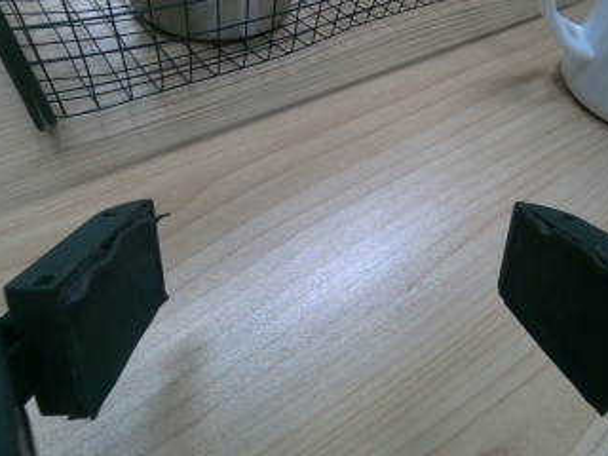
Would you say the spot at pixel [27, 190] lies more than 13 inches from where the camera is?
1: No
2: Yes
1: No
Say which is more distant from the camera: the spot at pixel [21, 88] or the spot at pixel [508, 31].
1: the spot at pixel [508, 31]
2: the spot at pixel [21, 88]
1: the spot at pixel [508, 31]
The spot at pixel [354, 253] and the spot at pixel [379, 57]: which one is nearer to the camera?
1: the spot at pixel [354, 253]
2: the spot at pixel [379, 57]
1: the spot at pixel [354, 253]
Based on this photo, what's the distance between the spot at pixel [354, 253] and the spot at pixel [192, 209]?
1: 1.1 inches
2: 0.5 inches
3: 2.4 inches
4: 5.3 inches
3: 2.4 inches
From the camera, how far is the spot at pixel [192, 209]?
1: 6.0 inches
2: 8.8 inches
1: 6.0 inches
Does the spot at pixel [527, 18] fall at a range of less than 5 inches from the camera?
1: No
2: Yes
1: No
